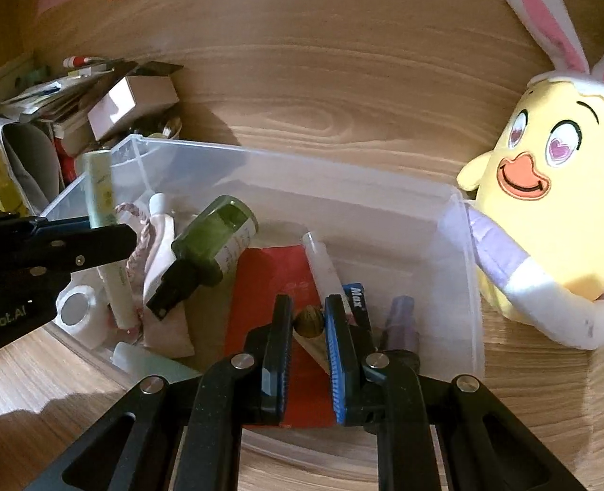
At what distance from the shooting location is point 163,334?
0.160m

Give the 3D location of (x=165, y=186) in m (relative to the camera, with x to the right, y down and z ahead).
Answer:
(-0.119, -0.051, 0.233)

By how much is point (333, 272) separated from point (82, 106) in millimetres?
268

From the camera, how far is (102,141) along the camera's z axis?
237 mm

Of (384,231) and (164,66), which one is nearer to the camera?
(384,231)

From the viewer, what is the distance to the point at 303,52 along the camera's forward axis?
21.3 centimetres

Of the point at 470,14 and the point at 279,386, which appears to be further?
the point at 470,14

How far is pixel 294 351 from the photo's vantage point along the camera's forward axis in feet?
0.472

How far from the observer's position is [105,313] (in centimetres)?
16.0

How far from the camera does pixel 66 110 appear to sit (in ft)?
0.643

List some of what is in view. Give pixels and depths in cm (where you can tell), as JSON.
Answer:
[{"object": "green bottle", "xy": [214, 240], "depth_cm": 18.1}, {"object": "yellow plush chick", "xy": [570, 201]}, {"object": "pale green tube", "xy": [101, 182], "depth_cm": 11.9}, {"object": "white tape roll", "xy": [76, 308], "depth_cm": 15.2}, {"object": "clear plastic bin", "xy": [310, 176]}, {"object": "red packet", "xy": [272, 277], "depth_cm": 19.5}]

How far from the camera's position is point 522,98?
0.145 meters

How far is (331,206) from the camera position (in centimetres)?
20.2

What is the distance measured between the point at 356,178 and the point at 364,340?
11.4 cm

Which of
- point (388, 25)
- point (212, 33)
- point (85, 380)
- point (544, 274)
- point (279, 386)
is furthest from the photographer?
point (212, 33)

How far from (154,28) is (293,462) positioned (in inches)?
14.96

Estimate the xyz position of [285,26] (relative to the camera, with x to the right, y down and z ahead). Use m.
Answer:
(-0.015, -0.185, 0.199)

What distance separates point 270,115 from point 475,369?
0.265 metres
